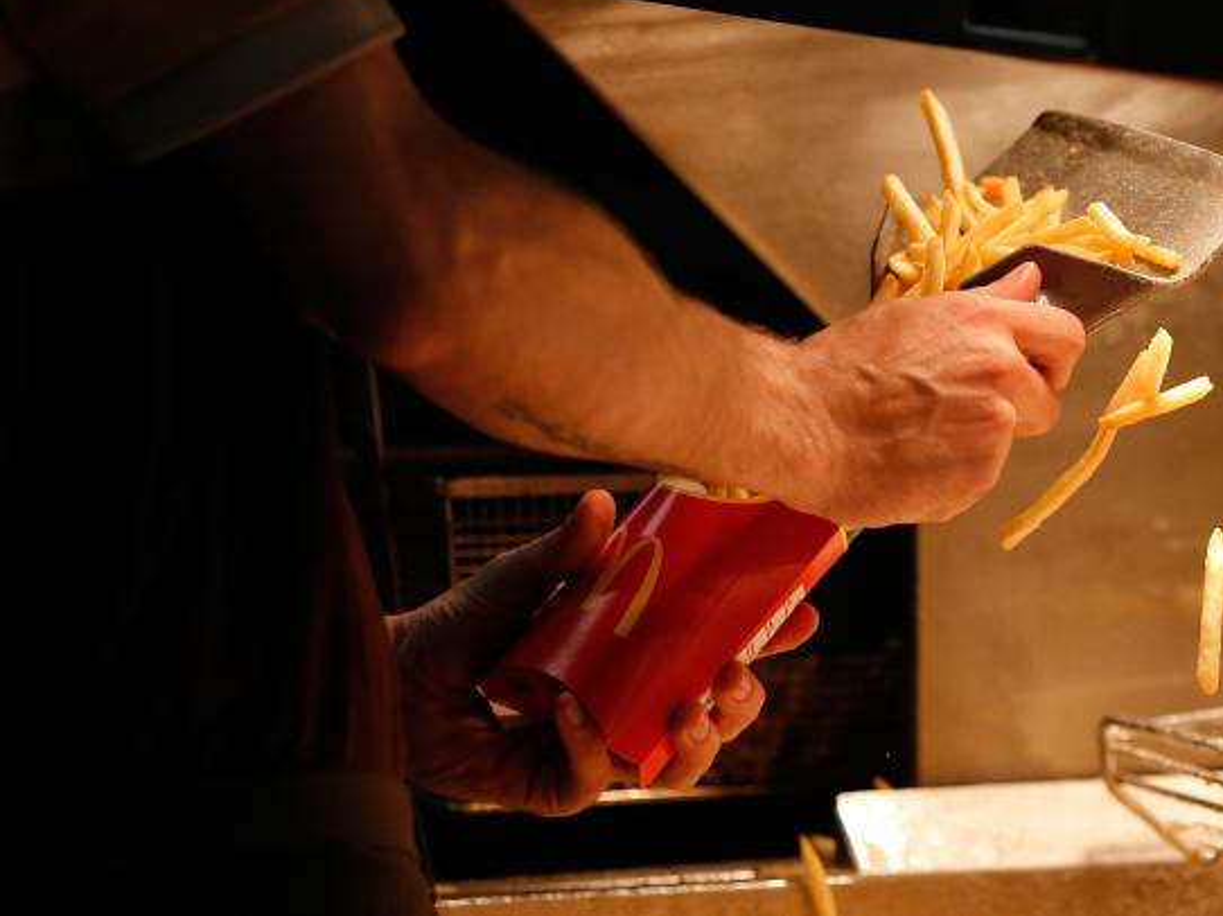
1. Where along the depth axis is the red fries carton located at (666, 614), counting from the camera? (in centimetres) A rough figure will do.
130 cm
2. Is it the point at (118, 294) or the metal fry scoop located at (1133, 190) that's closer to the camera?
the point at (118, 294)
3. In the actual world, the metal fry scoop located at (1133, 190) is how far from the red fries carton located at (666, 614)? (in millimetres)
311 mm
